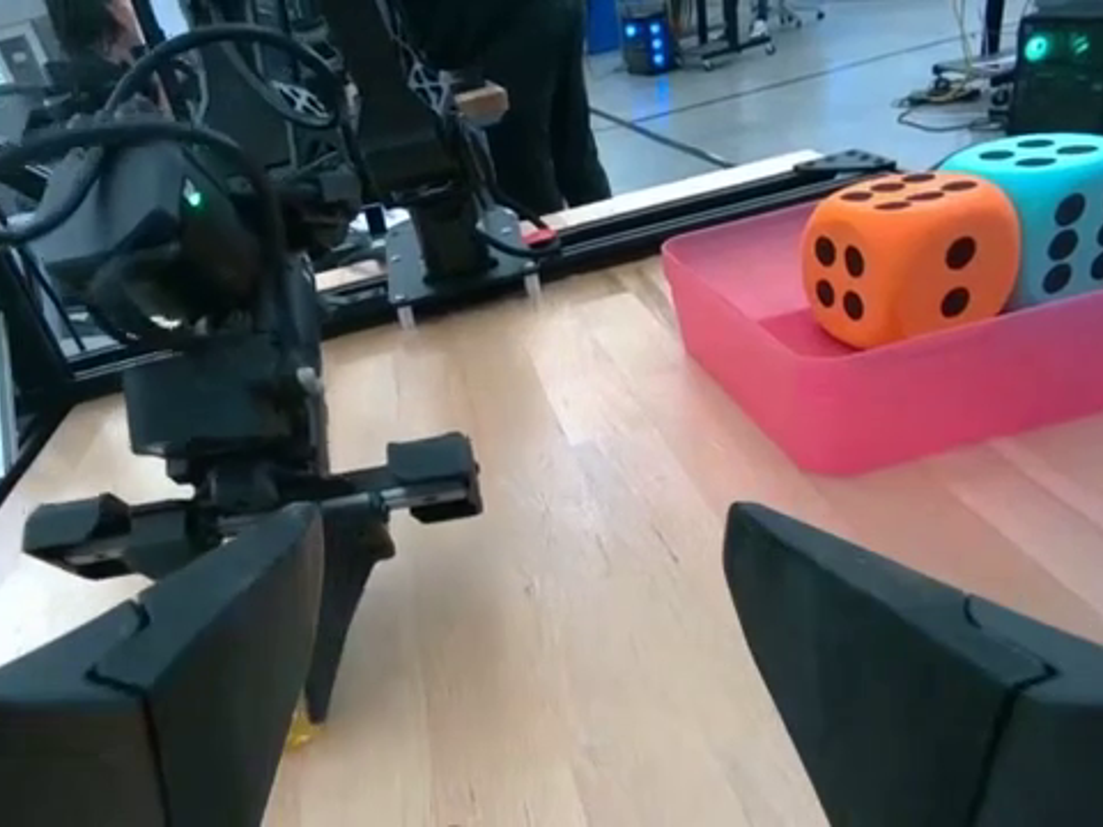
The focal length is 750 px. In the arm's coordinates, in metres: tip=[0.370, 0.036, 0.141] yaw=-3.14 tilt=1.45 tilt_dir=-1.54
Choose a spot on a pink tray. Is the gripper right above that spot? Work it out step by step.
Pink tray: at (1060, 359)
Going straight down, the gripper lands: below the picture
Gap right in the picture ~ 0.222 m
Gap up in the picture ~ 0.202 m
Picture right, in the arm's axes = (cos(yaw), sin(yaw)) = (cos(-3.14), sin(-3.14)) = (-1.000, -0.002)
Picture up, in the arm's axes = (-sin(yaw), cos(yaw)) = (0.002, -1.000)
Move = gap right * picture right + gap up * picture up = 0.222 * (-1.000, -0.002) + 0.202 * (0.002, -1.000) = (-0.222, -0.202) m
New position = tip + move = (0.370, 0.036) + (-0.222, -0.202) = (0.148, -0.166) m
Length of the move = sqrt((-0.222)**2 + (-0.202)**2) = 0.300 m
Lined up (within 0.02 m)? 0.300 >= 0.02, so no
